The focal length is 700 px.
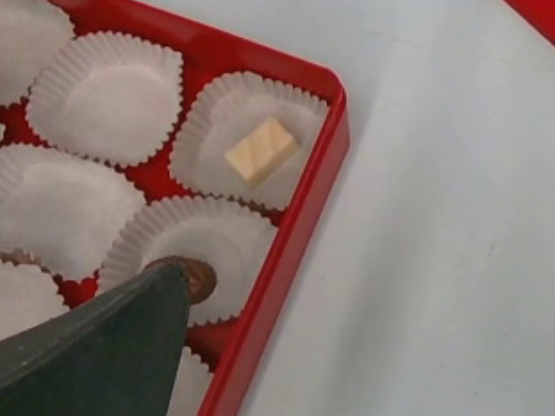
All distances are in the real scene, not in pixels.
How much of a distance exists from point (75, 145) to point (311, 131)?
0.398ft

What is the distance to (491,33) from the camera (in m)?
0.384

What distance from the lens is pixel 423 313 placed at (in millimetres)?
345

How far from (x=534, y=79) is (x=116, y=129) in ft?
0.747

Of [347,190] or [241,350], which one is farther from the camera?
[347,190]

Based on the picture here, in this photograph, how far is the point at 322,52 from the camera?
39.5cm

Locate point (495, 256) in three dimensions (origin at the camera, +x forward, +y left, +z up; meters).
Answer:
(0.348, -0.112, -0.025)

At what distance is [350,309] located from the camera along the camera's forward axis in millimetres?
351

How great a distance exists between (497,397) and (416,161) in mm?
128

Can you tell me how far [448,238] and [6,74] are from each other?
0.834 feet

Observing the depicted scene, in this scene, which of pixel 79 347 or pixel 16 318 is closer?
pixel 79 347

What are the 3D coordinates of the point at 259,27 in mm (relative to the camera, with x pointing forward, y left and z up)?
(405, 9, 103)

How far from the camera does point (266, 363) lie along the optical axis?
1.148ft

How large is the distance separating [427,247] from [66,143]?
0.632ft

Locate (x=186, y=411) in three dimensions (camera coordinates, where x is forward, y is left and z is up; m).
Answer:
(0.336, 0.041, -0.094)

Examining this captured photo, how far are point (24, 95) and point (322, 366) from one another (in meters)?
0.213

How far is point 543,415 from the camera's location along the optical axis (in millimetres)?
323

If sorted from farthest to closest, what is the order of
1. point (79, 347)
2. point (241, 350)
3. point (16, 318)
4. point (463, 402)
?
1. point (16, 318)
2. point (463, 402)
3. point (241, 350)
4. point (79, 347)

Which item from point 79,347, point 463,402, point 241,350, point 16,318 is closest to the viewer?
point 79,347

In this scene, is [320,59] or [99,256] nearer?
[99,256]

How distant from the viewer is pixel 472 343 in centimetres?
33.8

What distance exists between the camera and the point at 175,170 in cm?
36.3

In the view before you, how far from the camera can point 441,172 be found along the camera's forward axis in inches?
14.35
